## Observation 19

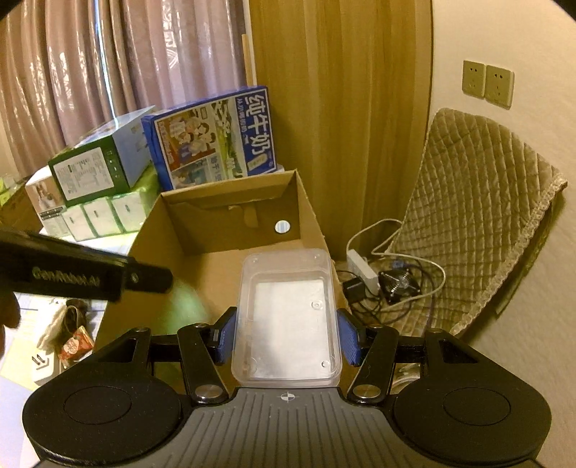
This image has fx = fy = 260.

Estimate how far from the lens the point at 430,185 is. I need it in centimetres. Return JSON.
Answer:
{"result_cm": 65.6}
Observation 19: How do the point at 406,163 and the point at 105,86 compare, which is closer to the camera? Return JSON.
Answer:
{"result": "point at 406,163"}
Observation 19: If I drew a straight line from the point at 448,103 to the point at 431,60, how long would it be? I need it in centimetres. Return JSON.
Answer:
{"result_cm": 14.8}
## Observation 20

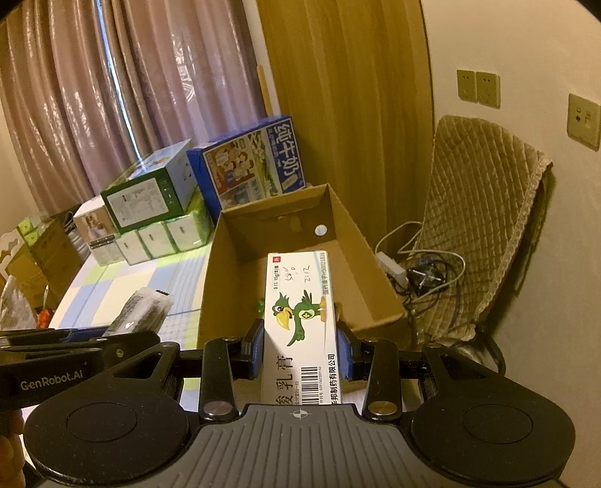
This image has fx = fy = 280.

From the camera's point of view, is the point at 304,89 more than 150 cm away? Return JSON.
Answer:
{"result": false}
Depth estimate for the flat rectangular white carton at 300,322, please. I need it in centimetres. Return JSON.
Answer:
{"result_cm": 13.7}
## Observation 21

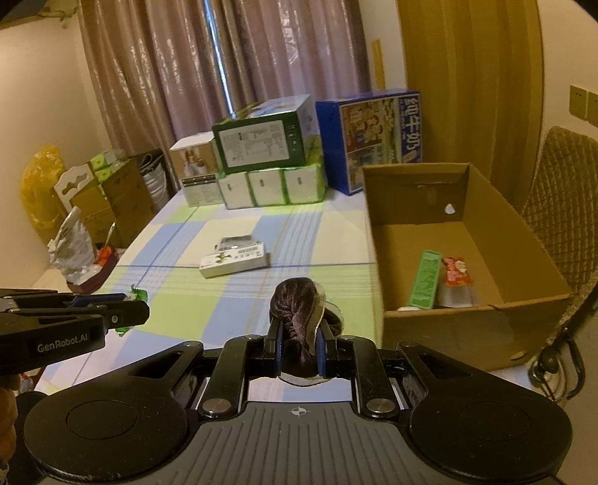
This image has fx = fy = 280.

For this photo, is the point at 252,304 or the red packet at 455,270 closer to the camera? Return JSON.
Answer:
{"result": "red packet at 455,270"}
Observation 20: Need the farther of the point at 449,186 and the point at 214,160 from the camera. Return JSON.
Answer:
{"result": "point at 449,186"}
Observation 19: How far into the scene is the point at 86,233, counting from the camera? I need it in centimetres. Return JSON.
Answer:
{"result_cm": 52.2}
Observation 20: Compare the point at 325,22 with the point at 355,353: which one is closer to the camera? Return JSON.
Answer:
{"result": "point at 355,353"}
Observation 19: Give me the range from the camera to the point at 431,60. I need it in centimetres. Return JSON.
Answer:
{"result_cm": 55.7}
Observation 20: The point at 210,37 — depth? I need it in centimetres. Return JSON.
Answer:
{"result_cm": 113.3}
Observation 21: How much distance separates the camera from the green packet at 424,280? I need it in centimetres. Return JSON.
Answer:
{"result_cm": 34.0}
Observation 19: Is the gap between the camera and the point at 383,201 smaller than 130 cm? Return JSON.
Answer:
{"result": true}
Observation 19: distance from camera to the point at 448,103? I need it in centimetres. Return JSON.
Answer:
{"result_cm": 57.0}
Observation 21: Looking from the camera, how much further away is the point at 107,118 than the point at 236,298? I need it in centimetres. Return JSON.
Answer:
{"result_cm": 104.2}
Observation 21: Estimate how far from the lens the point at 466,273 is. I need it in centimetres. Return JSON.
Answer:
{"result_cm": 35.0}
